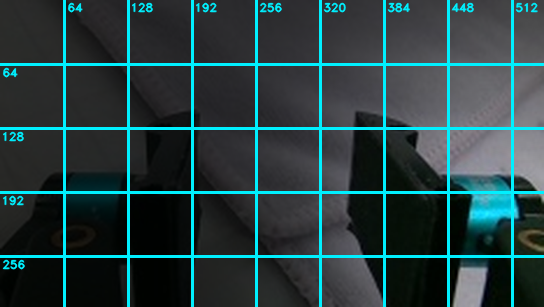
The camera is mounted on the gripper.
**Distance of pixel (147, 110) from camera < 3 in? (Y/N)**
N

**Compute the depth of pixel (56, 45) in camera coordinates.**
5.1 in

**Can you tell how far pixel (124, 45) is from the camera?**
5.2 in

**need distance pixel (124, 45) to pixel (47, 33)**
0.8 in

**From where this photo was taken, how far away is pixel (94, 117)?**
4.8 in

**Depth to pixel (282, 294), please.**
4.5 in

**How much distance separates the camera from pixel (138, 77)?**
5.1 in

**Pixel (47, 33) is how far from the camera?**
5.1 in

